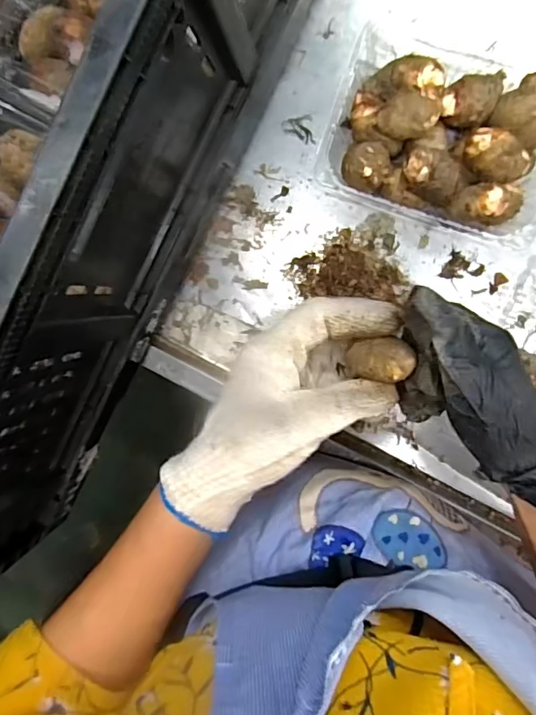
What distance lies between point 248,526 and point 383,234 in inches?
10.05

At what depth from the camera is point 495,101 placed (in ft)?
1.196

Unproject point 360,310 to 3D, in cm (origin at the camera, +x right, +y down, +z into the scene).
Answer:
(5.1, -2.6, 27.8)

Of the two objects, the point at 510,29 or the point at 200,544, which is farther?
the point at 510,29

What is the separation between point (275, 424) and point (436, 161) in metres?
0.222

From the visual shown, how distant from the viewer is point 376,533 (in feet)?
1.138

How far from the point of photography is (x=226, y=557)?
1.168ft

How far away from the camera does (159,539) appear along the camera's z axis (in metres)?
0.293

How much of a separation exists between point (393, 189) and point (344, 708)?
329 mm

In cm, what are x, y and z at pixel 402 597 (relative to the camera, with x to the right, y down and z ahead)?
(6.4, 11.2, 24.8)

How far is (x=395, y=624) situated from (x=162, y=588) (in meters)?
0.132

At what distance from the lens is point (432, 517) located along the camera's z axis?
360 mm

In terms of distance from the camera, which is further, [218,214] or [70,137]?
[218,214]

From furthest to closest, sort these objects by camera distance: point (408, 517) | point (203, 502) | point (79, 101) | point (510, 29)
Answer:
point (510, 29)
point (408, 517)
point (203, 502)
point (79, 101)

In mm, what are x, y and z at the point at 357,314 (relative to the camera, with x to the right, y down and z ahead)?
(49, -24, 277)

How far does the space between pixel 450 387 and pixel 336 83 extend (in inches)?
11.12

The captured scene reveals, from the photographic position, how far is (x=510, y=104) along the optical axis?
0.357 m

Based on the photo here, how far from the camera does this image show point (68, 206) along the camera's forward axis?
0.220 m

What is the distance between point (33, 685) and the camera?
0.972ft

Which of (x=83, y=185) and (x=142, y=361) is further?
(x=142, y=361)

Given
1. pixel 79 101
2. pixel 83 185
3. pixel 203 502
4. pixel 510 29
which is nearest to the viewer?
pixel 79 101

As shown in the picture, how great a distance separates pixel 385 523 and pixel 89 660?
7.64 inches

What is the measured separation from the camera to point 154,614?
0.312 metres
